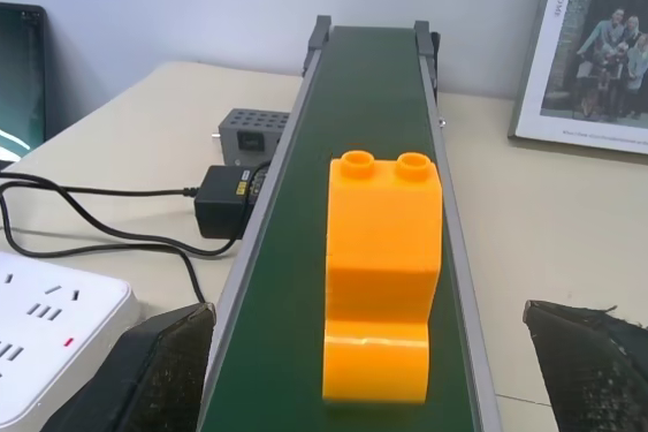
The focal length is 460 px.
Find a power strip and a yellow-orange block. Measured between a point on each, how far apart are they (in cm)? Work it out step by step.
Power strip: pixel (45, 323), depth ≈ 22.2 cm
Yellow-orange block: pixel (385, 204), depth ≈ 11.6 cm
Gap in the image plane ≈ 16.0 cm
Depth gap = 22.2 - 11.6 = 10.6 cm
Straight-line distance = sqrt(gap in the image plane^2 + depth gap^2) = sqrt(16.0^2 + 10.6^2) = 19.2 cm
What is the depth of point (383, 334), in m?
0.131
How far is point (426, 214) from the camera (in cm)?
11.5
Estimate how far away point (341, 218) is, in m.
0.117
